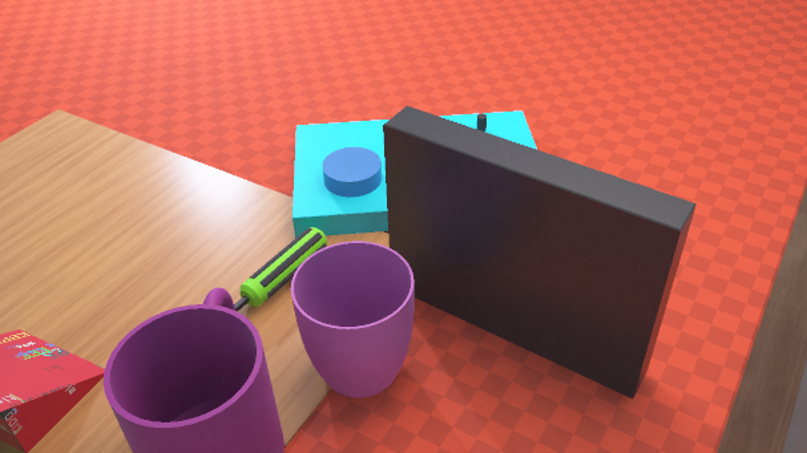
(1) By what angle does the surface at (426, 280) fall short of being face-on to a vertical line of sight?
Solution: 90°
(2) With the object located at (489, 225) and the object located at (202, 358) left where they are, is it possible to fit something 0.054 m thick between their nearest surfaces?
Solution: yep
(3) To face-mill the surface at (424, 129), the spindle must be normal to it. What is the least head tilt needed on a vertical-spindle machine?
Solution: 1°
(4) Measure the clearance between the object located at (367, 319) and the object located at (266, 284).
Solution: 0.054 m
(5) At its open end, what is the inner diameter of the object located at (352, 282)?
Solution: 0.066 m
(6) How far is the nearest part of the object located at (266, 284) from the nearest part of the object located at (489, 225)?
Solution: 0.059 m
